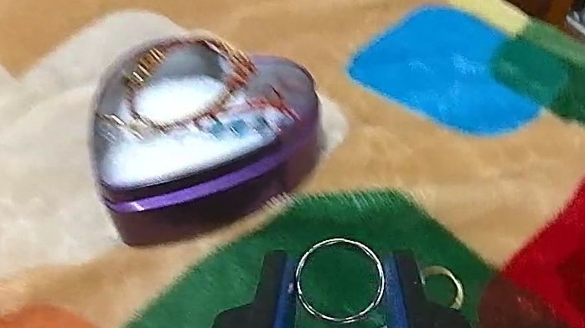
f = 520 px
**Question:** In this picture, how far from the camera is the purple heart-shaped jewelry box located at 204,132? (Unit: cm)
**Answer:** 20.8

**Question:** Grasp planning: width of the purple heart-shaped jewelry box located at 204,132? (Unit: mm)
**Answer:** 93

